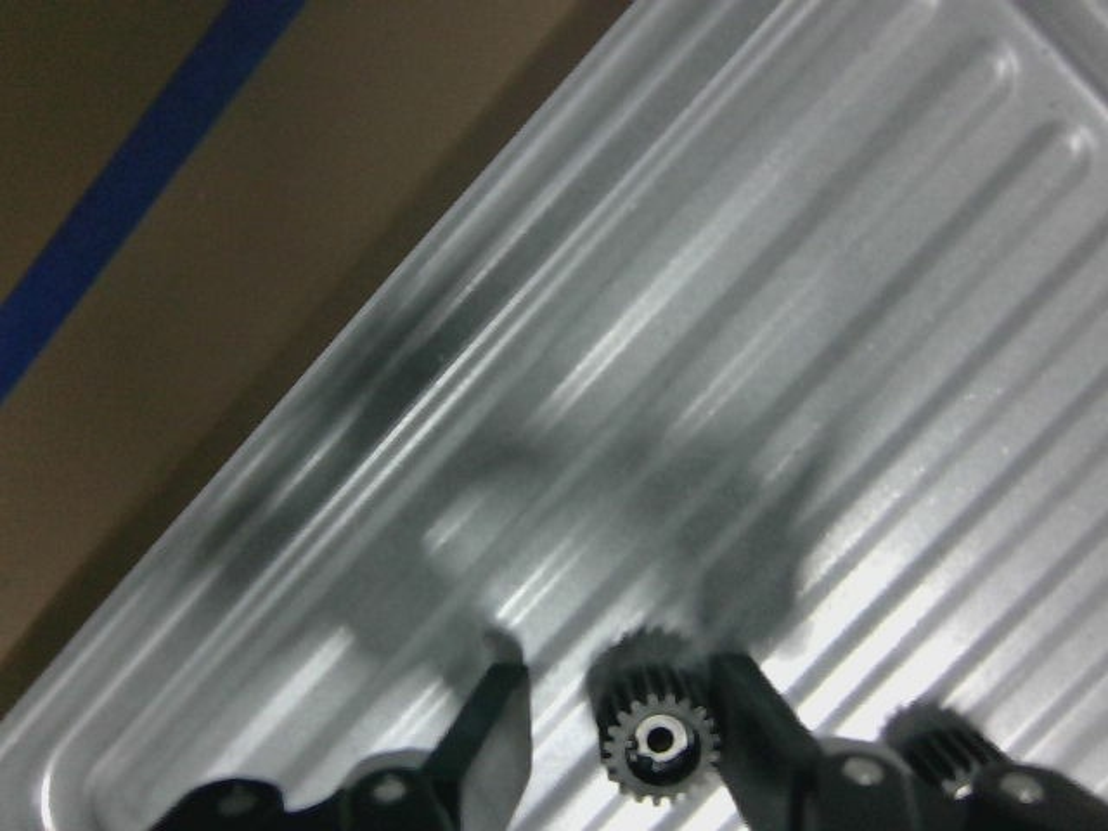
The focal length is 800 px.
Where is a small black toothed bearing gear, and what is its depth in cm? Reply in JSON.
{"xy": [660, 743], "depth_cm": 14.4}
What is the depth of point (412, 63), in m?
0.134
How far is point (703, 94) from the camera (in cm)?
13.4
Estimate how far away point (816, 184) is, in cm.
13.7
